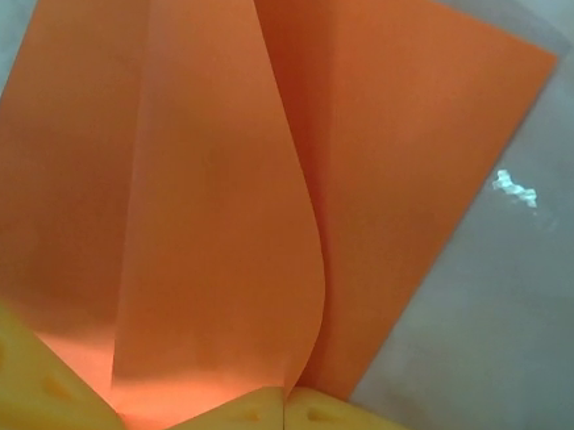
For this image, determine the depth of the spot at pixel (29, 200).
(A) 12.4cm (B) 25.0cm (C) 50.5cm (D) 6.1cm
A
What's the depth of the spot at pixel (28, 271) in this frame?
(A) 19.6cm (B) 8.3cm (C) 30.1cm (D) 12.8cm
D
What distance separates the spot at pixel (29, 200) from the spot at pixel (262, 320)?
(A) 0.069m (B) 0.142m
A
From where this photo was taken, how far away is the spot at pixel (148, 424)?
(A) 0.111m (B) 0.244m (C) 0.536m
A
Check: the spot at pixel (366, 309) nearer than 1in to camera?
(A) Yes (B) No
B
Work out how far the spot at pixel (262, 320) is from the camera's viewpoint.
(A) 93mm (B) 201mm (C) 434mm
A
